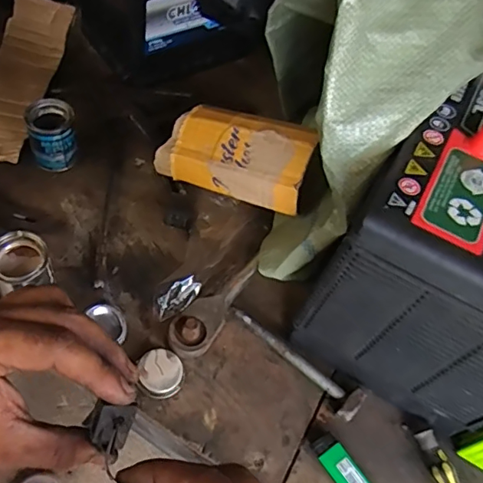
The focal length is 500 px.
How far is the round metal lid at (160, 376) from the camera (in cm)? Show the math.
Opposite edges: (160, 348), (160, 399)
Physical span ≈ 4.7 cm
Apparent span = 399 - 348 = 51 px
Depth = focal length × physical span / apparent span = 500 × 4.7 / 51 = 46.1 cm
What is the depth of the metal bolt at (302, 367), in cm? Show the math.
Opposite edges: (231, 311), (365, 398)
Physical span ≈ 14.9 cm
Apparent span = √((365 - 231)² + (398 - 311)²) = 160 px
Depth = focal length × physical span / apparent span = 500 × 14.9 / 160 = 46.6 cm
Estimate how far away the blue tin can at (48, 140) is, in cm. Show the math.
Opposite edges: (47, 98), (55, 172)
Physical span ≈ 8.6 cm
Apparent span = √((55 - 47)² + (172 - 98)²) = 74 px
Depth = focal length × physical span / apparent span = 500 × 8.6 / 74 = 58.1 cm
